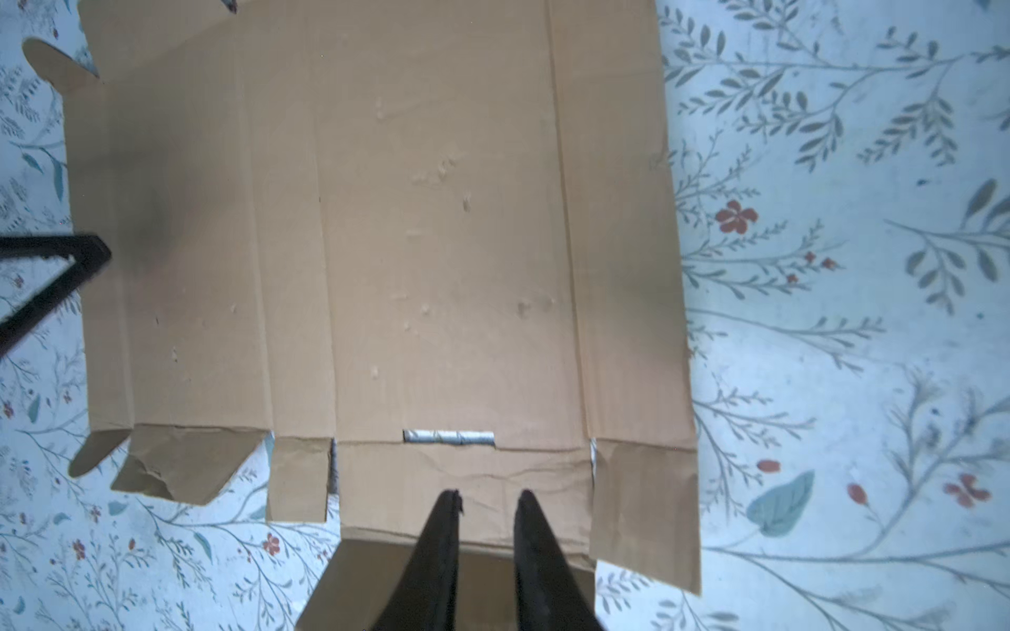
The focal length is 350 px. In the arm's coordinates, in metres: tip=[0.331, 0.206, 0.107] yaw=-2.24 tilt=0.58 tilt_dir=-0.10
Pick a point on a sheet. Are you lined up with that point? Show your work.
Sheet: pixel (437, 245)
Going straight down, the gripper lands at: (545, 412)
Error right in the picture ≈ -0.060 m
Error up in the picture ≈ 0.085 m
Picture right, in the arm's axes = (cos(yaw), sin(yaw)) = (cos(-2.24), sin(-2.24)) = (-0.620, -0.784)
Picture up, in the arm's axes = (-sin(yaw), cos(yaw)) = (0.784, -0.620)
Move = error right · picture right + error up · picture up = -0.060 · (-0.620, -0.784) + 0.085 · (0.784, -0.620) = (0.104, -0.006) m
Goal = tip + move = (0.331, 0.206) + (0.104, -0.006) = (0.435, 0.200) m
Distance to move = √(0.104² + (-0.006)²) = 0.104 m
Lined up (within 0.02 m)? 0.104 ≥ 0.02, so no
